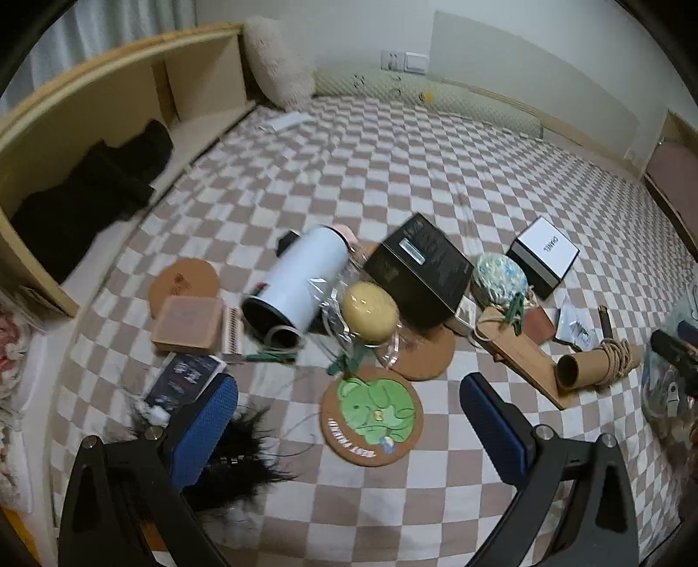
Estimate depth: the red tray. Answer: I can't spot any red tray.
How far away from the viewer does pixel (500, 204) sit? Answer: I'd say 42.9 cm.
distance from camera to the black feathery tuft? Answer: The depth is 18.9 cm.
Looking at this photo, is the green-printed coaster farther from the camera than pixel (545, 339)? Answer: No.
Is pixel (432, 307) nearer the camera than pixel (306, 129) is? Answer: Yes.
